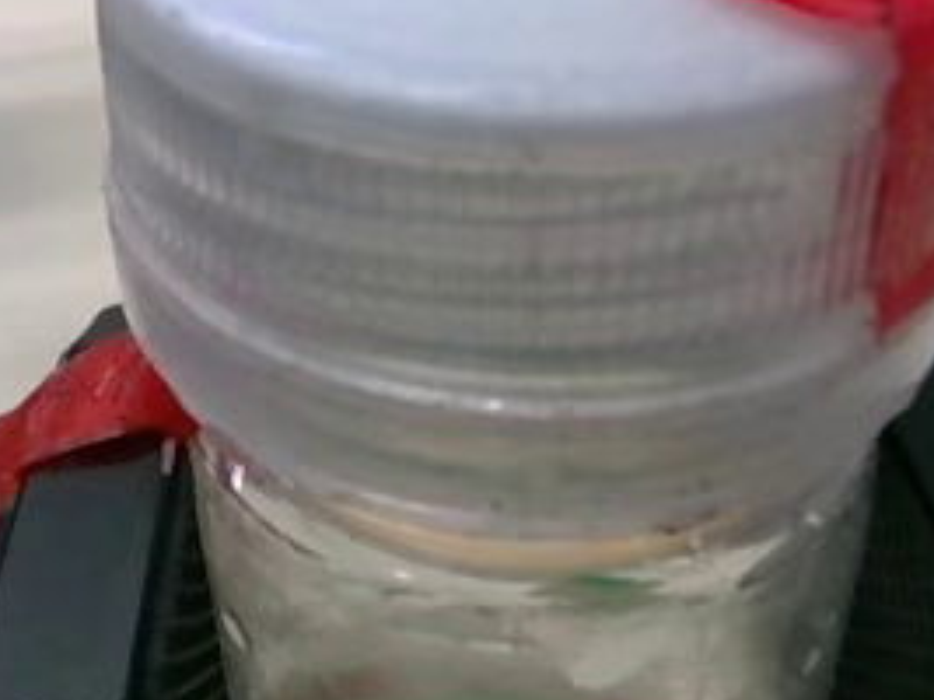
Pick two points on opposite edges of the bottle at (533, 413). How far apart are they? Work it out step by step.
True span ≈ 3.2 cm
Edge pixels: (199, 427), (905, 399)
Apparent span = √((905 - 199)² + (427 - 399)²) = 707 px
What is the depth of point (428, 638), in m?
0.063
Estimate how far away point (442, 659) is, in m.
0.064
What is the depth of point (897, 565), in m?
0.066
